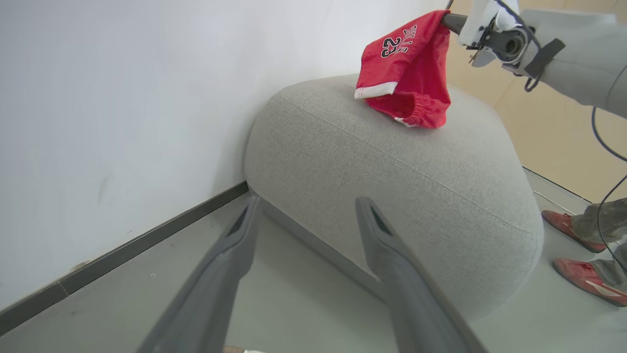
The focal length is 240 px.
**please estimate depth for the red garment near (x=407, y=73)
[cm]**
41.1

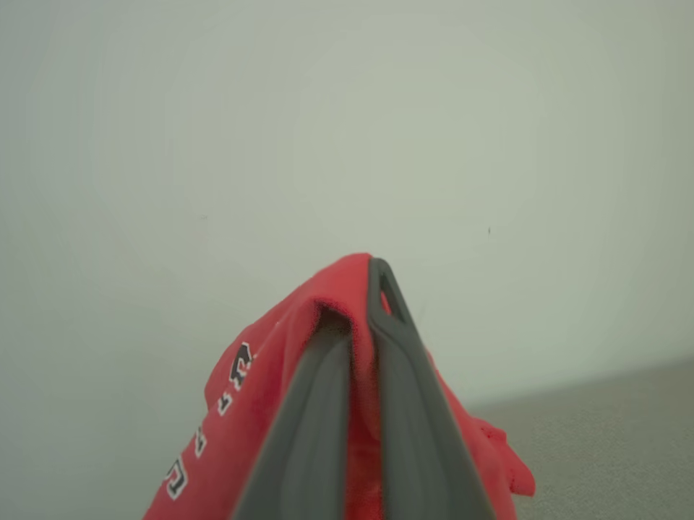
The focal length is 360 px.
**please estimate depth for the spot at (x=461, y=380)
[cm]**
54.5

